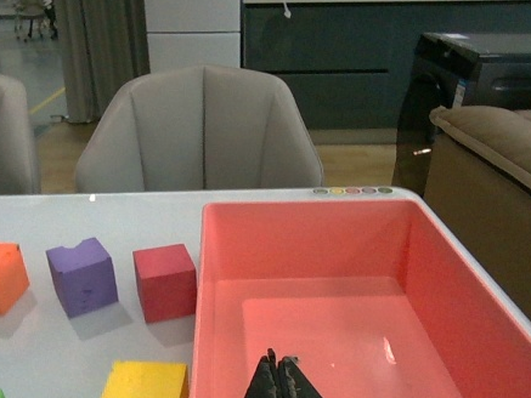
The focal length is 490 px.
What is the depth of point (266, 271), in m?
0.588
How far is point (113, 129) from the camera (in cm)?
90.0
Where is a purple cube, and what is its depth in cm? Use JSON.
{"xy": [80, 269], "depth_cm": 51.9}
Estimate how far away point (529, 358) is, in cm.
34.6
